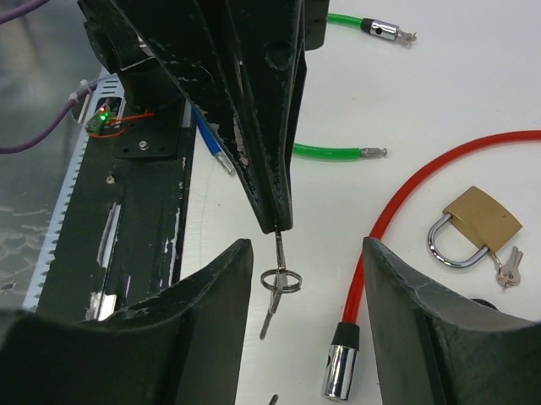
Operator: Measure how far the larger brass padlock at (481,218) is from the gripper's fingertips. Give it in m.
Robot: 0.293 meters
